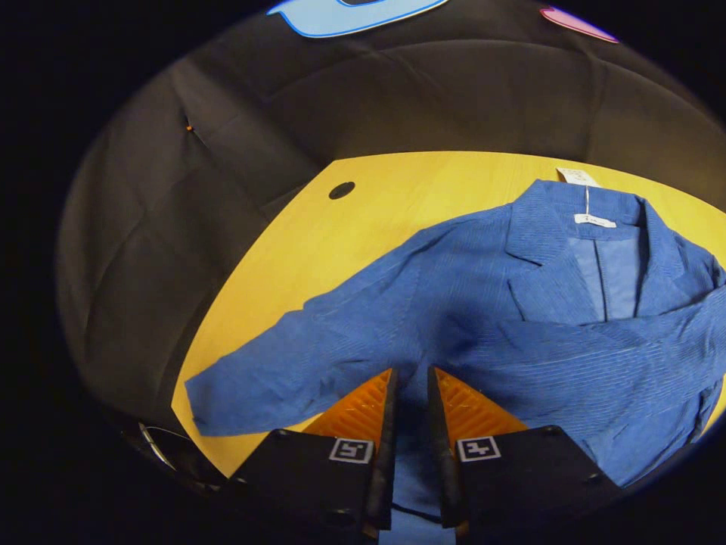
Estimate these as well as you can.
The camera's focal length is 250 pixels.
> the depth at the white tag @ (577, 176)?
about 0.214m
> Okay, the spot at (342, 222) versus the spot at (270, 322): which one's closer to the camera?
the spot at (270, 322)
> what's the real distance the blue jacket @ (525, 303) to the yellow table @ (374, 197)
about 0.277m
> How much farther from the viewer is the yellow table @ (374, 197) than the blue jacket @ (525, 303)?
about 0.193m
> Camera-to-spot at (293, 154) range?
about 0.487m
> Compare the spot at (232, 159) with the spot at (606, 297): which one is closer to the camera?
the spot at (606, 297)
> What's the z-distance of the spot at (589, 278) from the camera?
about 0.145m
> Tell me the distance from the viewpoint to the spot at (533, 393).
about 0.114m
